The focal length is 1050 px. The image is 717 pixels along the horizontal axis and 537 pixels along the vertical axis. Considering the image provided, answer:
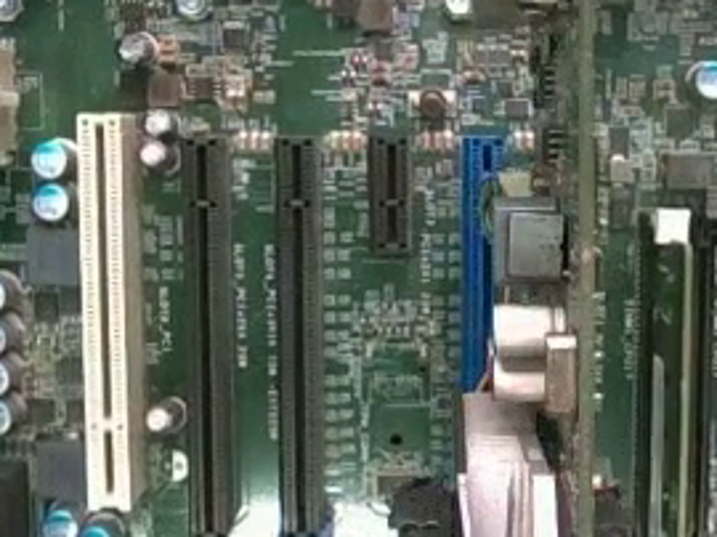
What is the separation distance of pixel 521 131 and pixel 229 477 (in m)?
0.102

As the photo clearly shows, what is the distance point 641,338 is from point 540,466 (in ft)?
0.357

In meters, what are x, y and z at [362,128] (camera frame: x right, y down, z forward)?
(0.001, -0.031, 0.233)

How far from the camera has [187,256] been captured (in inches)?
9.30

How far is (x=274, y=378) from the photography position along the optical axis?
24.0 centimetres

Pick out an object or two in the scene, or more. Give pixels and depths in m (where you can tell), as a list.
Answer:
- gpu (537, 206)
- motherboard (322, 43): 0.231 m

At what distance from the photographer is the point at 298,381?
0.239 meters

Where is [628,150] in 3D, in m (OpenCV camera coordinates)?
(0.060, -0.026, 0.229)

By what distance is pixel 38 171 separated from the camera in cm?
22.9

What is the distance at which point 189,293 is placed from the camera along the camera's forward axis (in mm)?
238

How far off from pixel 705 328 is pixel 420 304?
0.064 m

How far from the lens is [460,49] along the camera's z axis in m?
0.229

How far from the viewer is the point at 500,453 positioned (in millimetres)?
136

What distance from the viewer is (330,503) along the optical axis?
0.243 m

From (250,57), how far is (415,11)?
3.8 cm
